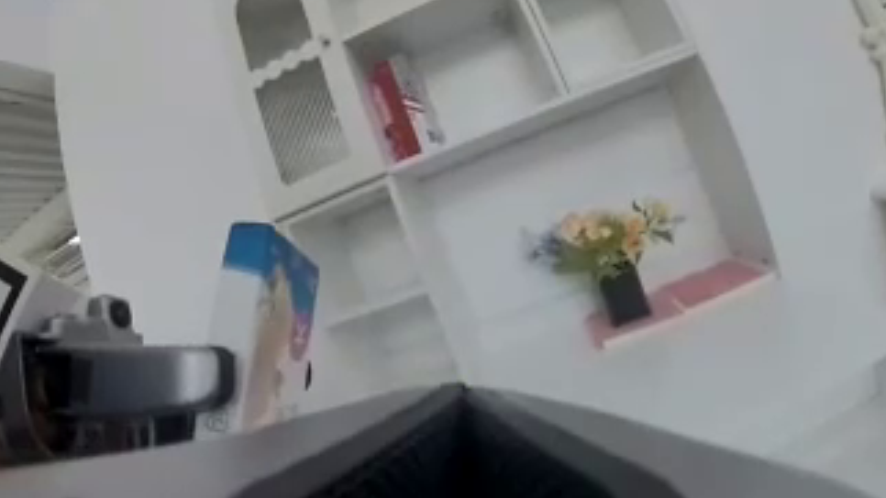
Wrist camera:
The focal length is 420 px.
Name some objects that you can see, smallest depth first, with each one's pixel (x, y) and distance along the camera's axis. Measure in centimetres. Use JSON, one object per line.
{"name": "flower arrangement in black vase", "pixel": [606, 246], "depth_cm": 77.1}
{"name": "red and white box", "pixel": [397, 92], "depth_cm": 92.5}

